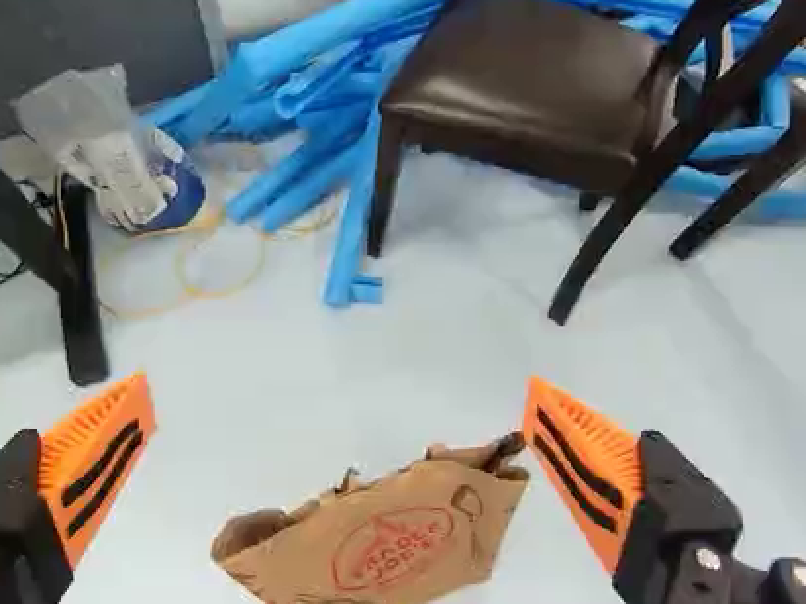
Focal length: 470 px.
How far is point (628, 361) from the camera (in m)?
0.969
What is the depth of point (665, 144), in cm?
63.1
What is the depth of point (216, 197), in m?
1.187
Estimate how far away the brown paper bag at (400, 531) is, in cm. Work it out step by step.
Real size ~ 34.9 cm
Edge pixels: (253, 593), (526, 480)
Size in pixels = sqrt((526 - 253)**2 + (593 - 480)**2) = 295 px
Distance from the camera = focal length * real size / size in pixels = 470 * 34.9 / 295 = 55.6 cm
